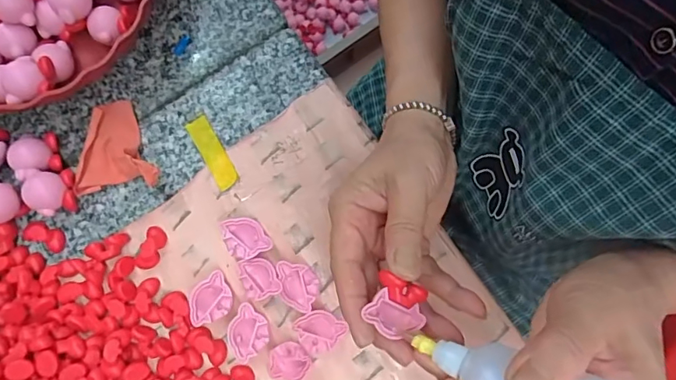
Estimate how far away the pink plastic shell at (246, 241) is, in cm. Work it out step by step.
Opposite edges: (233, 218), (253, 258)
Actual span ~ 3.2 cm
Span in pixels = sqrt((253 - 233)**2 + (258 - 218)**2) = 45 px
Focal length ~ 480 px
Depth = focal length * actual span / span in pixels = 480 * 3.2 / 45 = 34.1 cm
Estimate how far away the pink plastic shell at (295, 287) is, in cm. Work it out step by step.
Opposite edges: (300, 263), (300, 312)
Actual span ~ 3.4 cm
Span in pixels = 312 - 263 = 49 px
Depth = focal length * actual span / span in pixels = 480 * 3.4 / 49 = 33.3 cm
